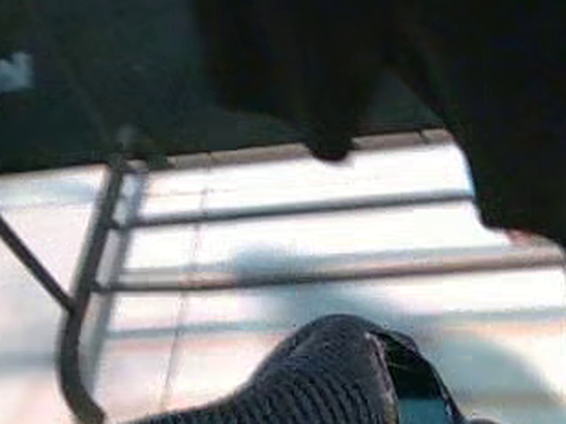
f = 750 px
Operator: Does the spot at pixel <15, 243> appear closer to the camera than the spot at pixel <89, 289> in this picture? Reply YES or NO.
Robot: YES
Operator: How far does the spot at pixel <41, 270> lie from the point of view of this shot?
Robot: Its depth is about 91.0 cm.
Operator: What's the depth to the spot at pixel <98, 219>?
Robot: 107.9 cm, roughly.
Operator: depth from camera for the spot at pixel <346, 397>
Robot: Estimated at 7.2 cm.
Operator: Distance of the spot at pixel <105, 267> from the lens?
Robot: Close to 123.6 cm.
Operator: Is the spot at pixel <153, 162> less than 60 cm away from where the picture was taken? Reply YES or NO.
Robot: NO
